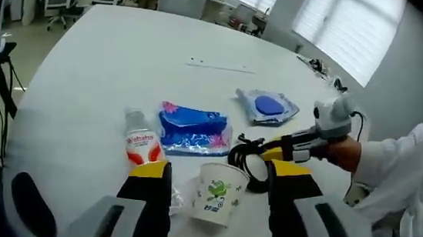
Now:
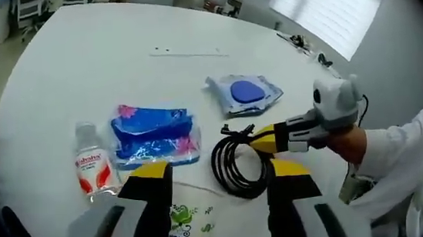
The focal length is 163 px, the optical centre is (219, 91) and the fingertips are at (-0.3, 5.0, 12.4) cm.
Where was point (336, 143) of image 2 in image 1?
[333, 152]
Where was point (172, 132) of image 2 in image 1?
[209, 129]
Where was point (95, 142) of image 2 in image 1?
[146, 126]
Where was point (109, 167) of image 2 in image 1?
[160, 146]
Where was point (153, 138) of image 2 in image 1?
[192, 131]
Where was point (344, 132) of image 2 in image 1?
[338, 142]
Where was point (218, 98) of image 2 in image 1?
[245, 107]
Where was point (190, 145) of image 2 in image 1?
[221, 142]
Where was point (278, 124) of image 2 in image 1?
[285, 136]
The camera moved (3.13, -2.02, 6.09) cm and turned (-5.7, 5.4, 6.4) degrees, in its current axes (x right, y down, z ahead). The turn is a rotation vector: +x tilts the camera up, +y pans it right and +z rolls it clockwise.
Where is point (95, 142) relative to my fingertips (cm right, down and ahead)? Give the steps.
Same point in image 1: (146, 126)
Lens distortion: too large to triangulate
Depth ~ 14.7 cm
Right of the camera ~ -14.9 cm
Down from the camera ~ 6.2 cm
From the fingertips = (right, down, depth) - fingertips = (-14.9, 6.2, 14.7) - (-0.3, 5.0, 12.4) = (-14.6, 1.2, 2.3) cm
Between the fingers? no
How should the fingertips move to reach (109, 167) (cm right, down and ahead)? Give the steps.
Same point in image 1: (160, 146)
Lens distortion: too large to triangulate
Depth ~ 13.4 cm
Right of the camera ~ -12.1 cm
Down from the camera ~ 8.3 cm
From the fingertips = (right, down, depth) - fingertips = (-12.1, 8.3, 13.4) - (-0.3, 5.0, 12.4) = (-11.8, 3.3, 1.0) cm
Between the fingers? no
